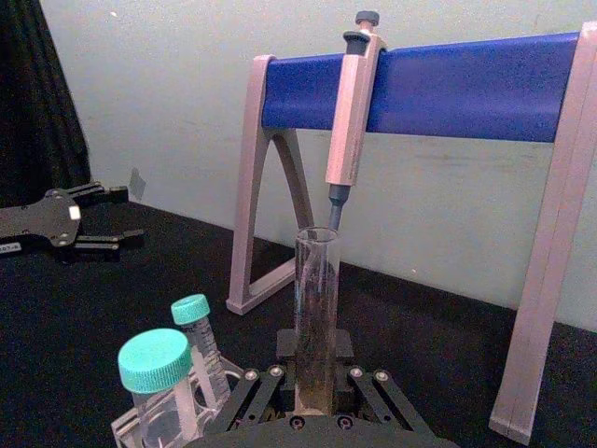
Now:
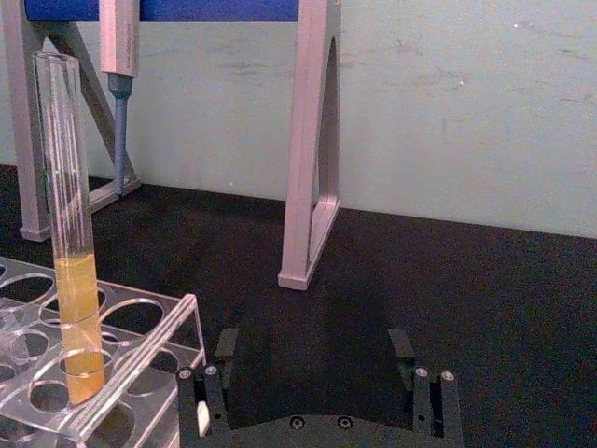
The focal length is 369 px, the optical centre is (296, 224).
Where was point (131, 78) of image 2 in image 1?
[349, 187]
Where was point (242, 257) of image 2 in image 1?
[439, 373]
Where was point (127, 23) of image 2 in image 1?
[355, 140]
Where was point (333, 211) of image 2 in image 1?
[545, 328]
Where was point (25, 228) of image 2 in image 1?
[230, 301]
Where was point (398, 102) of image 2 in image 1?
out of view
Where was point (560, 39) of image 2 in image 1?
out of view
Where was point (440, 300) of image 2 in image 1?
out of view
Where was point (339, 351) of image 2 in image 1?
out of view
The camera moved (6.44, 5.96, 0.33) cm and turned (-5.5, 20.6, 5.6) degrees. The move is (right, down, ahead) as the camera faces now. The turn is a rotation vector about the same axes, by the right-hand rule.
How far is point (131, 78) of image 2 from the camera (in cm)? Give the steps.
Same point in image 1: (349, 187)
Lens distortion: small
Corrected for the turn = (349, 187) rotated by (5.5, -20.6, -5.6) degrees = (209, 151)
Disparity in x = 209 - 131 = 78 px
Pixels from centre = 209 - 296 = -87 px
Depth = (focal length * move right - pixels from centre * move ahead) / disparity = (369 * 6.44 - (-87) * 0.33) / 78 = (2376.36 - (-28.71)) / 78 = 2405.07 / 78 = 30.8 cm
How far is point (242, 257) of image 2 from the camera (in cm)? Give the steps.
Same point in image 1: (439, 373)
Lens distortion: small
Corrected for the turn = (439, 373) rotated by (5.5, -20.6, -5.6) degrees = (308, 317)
Disparity in x = 308 - 242 = 66 px
Pixels from centre = 308 - 296 = 12 px
Depth = (focal length * move right - pixels from centre * move ahead) / disparity = (369 * 6.44 - 12 * 0.33) / 66 = (2376.36 - 3.96) / 66 = 2372.4 / 66 = 35.9 cm
